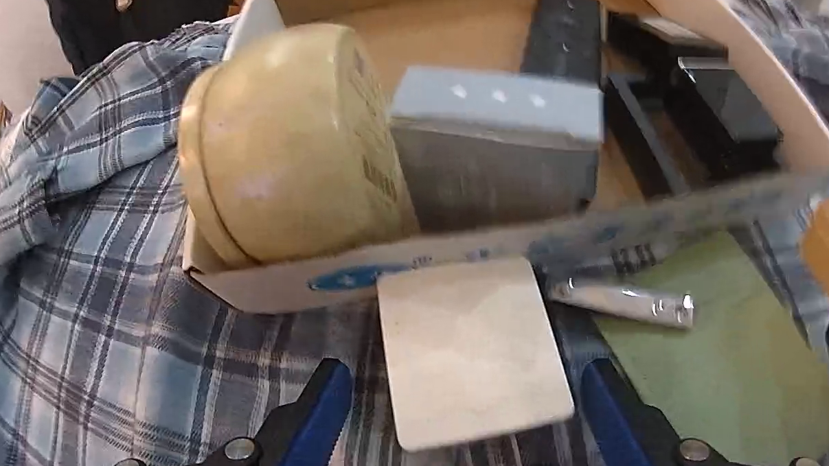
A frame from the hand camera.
If the arm must grab whichever item is horizontally nearer the right edge of the image, which does it take, the white plug adapter or the metal nail clipper? the metal nail clipper
If paint floods the photo upward from the bottom, does the metal nail clipper stay clear of it longer than the grey power bank? no
To slide the metal nail clipper away from the white plug adapter, which way should I push it, right or left, from the camera's view? right
Is it false that the metal nail clipper is closer to the camera than the grey power bank? yes
If the grey power bank and the metal nail clipper were lined up directly in front of the lens without changing how far each is from it, which would stay fully visible, the grey power bank or the metal nail clipper? the grey power bank
Of the right or left border of the picture, which does the round yellow tin at column 287, row 143 sit away from? right
